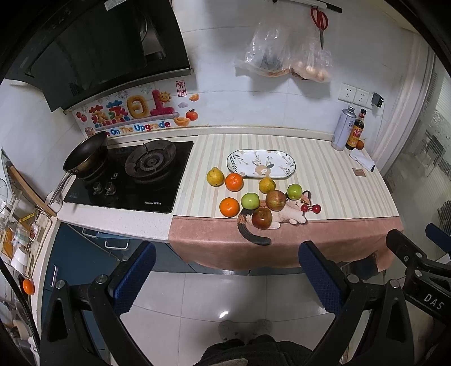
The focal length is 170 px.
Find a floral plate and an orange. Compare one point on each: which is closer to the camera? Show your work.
Floral plate: pixel (248, 163), depth: about 69.8 cm
Orange: pixel (229, 206), depth: about 53.9 cm
Depths: 53.9 < 69.8
Closer to the camera: orange
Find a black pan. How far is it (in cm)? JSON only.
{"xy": [88, 162], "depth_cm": 61.1}
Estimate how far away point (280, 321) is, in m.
0.889
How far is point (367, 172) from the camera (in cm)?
65.4
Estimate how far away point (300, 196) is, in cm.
56.3
